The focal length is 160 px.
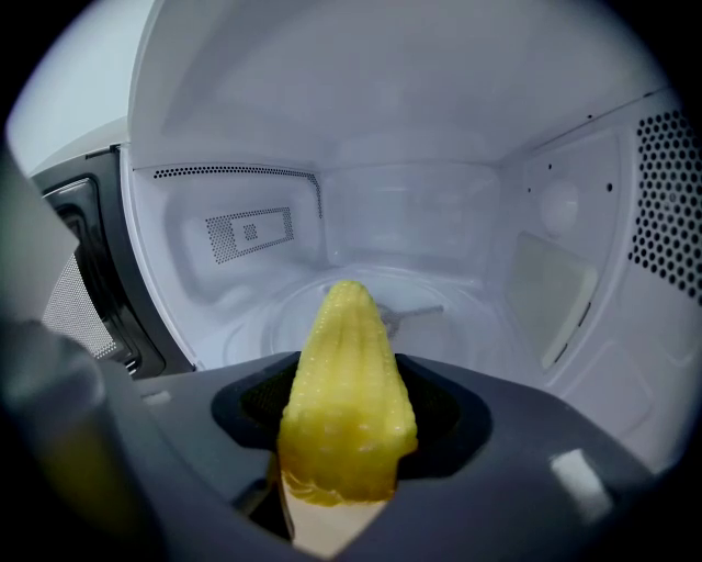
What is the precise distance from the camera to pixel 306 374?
70 mm

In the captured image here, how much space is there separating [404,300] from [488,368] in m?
0.124

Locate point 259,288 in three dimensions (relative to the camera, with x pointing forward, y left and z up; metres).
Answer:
(0.225, 0.135, -0.019)

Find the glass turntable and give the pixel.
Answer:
(264, 319)

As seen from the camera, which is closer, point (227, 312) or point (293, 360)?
point (293, 360)

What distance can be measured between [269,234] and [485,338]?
317 mm

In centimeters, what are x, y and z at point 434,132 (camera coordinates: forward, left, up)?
(15.0, -10.1, 17.3)

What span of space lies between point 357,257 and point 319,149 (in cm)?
19.5

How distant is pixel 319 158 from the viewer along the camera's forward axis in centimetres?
22.3

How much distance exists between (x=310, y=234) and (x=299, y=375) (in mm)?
285

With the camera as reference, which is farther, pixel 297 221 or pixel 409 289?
pixel 297 221

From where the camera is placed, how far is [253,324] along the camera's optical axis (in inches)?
6.94

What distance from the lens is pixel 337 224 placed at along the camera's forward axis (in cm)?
31.8

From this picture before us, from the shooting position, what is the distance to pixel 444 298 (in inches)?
8.04

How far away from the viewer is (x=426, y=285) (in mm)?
235

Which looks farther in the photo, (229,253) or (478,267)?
(478,267)

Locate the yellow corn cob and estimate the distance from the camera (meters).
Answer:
(347, 395), 0.063 meters

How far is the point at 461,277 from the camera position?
23.4 cm

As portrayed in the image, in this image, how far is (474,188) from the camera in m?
0.184
